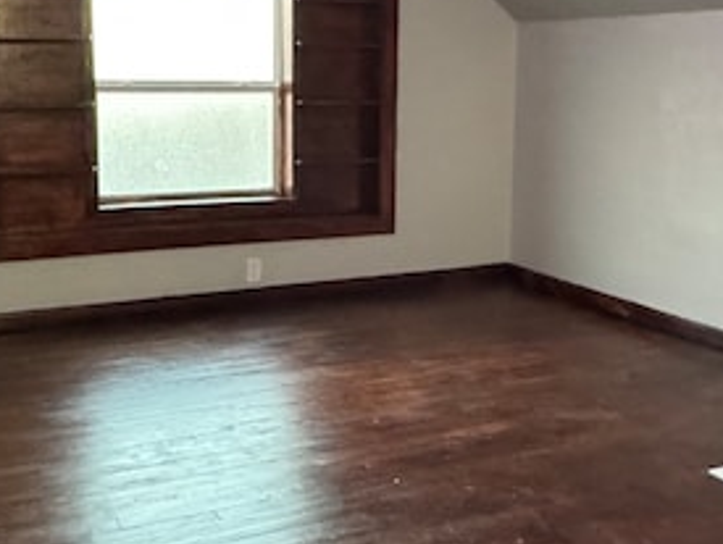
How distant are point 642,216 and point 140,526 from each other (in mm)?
2998

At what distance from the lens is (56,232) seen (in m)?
4.45

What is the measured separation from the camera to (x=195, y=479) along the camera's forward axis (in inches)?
112

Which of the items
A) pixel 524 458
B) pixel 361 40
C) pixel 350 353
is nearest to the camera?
pixel 524 458

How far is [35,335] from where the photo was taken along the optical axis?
4348mm

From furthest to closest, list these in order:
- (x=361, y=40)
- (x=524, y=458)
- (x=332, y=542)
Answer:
(x=361, y=40)
(x=524, y=458)
(x=332, y=542)

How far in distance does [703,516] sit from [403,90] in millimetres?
3015

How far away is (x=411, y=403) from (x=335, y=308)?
4.60 feet

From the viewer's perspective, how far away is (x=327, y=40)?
4.93 meters

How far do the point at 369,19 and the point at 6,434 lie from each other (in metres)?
2.87

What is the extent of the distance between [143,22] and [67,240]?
1.09 m

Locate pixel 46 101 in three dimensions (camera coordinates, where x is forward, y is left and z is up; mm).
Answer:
(4330, 1423, 773)

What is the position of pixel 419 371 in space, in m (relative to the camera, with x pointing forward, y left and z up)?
(3.88, -0.23, -0.39)

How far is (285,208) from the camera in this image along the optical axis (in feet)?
16.4

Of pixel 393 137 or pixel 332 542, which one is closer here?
pixel 332 542

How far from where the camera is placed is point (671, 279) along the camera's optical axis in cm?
454

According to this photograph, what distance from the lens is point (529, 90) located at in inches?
210

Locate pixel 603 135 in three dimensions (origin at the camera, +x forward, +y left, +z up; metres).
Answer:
(4.86, -1.21, 0.69)

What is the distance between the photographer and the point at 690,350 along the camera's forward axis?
4.27 metres

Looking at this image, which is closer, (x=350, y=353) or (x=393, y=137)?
(x=350, y=353)

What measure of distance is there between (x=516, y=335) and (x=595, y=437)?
1.26m

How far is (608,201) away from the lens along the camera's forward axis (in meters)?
4.88

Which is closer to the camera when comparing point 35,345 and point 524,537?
point 524,537
